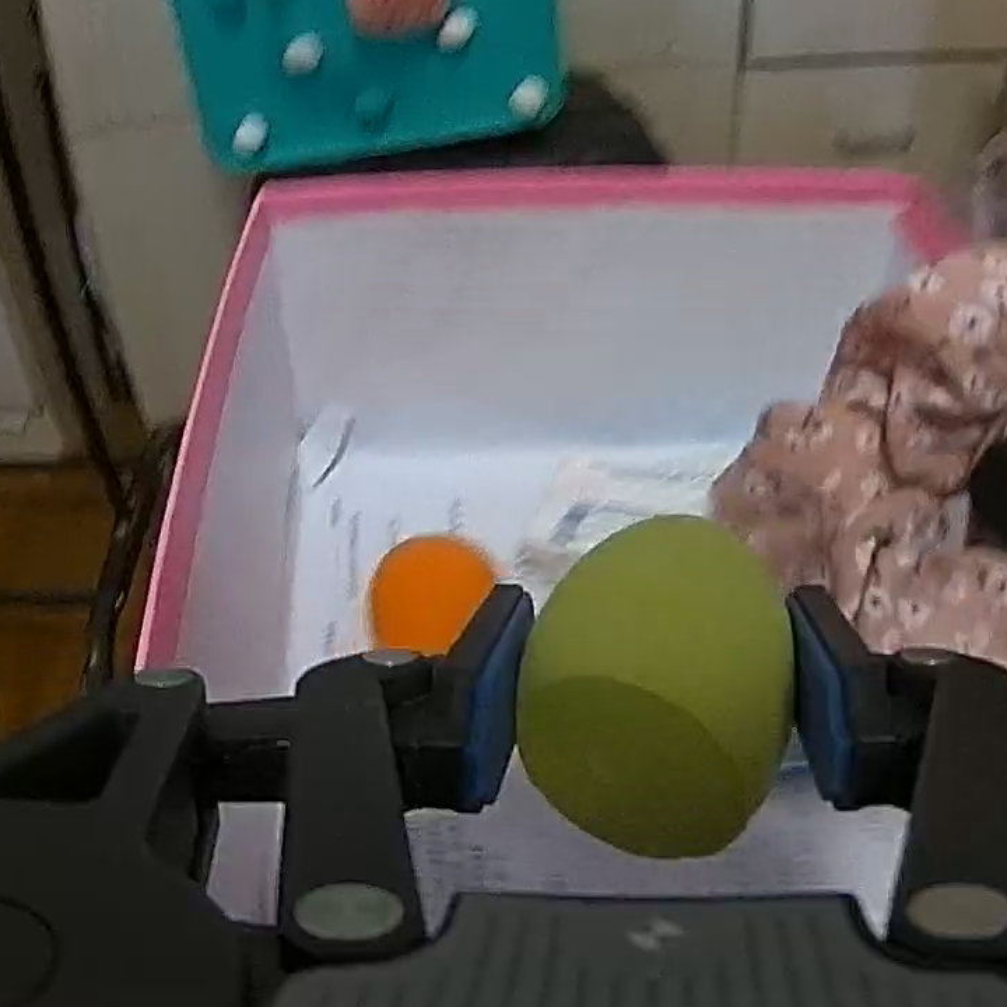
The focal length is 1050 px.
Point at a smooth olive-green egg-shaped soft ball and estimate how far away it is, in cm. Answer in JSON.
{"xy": [653, 684], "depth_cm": 12.6}
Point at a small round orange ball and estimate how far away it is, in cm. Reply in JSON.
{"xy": [434, 589], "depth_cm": 27.3}
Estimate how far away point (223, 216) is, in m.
1.011
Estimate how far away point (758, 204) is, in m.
0.320
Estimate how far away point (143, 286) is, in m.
1.028
